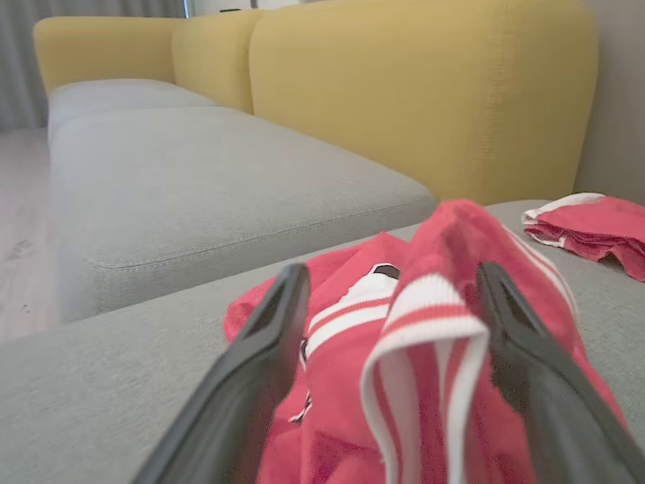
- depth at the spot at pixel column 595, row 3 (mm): 733
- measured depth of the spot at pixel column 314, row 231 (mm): 601
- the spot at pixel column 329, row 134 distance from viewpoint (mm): 1100
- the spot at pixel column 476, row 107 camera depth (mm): 668
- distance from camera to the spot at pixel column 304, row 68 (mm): 1165
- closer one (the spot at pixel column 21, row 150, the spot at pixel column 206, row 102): spot at pixel column 206, row 102
